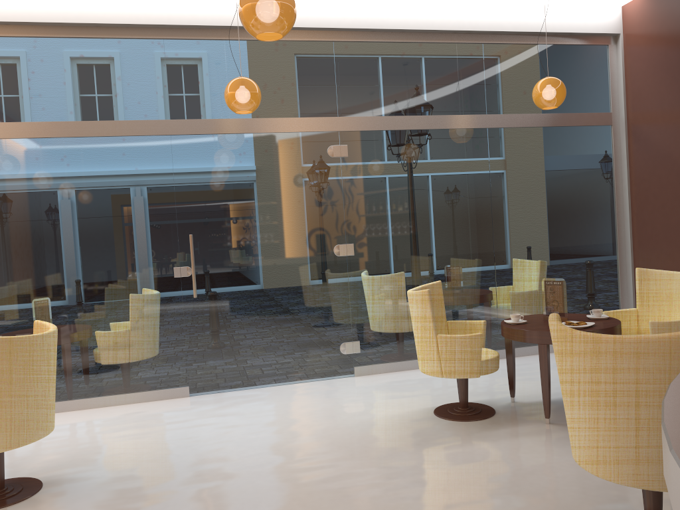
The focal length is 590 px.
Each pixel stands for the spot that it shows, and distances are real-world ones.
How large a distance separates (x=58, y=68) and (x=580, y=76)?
17.6 feet

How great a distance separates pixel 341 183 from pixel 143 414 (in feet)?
9.37

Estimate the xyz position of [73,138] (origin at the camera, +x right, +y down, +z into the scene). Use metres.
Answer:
(-2.43, -1.06, 5.36)

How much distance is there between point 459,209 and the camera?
6.26 metres

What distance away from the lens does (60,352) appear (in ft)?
17.6

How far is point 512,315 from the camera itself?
4653 millimetres

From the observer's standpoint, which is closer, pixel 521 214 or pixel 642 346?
pixel 642 346

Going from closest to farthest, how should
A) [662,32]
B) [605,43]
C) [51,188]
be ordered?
1. [51,188]
2. [662,32]
3. [605,43]

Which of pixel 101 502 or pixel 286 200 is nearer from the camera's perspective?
pixel 101 502

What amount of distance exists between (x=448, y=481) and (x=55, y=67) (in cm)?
479

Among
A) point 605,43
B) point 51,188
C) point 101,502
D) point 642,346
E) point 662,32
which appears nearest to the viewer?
point 642,346

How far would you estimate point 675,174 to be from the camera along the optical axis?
236 inches

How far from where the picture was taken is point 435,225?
6197 millimetres

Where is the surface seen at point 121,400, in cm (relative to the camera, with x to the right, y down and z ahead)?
(-204, 136, 550)

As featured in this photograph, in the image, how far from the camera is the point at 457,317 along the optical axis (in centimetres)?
628

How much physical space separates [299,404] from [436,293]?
60.5 inches

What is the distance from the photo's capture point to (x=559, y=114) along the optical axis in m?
6.50

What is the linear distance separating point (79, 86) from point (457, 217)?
3.90m

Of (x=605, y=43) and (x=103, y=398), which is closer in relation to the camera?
(x=103, y=398)

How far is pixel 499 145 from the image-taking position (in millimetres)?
6352

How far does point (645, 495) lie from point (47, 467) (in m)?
3.66

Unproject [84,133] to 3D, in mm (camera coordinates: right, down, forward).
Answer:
(-2333, -1113, 5380)

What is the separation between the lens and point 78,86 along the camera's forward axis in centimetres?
537
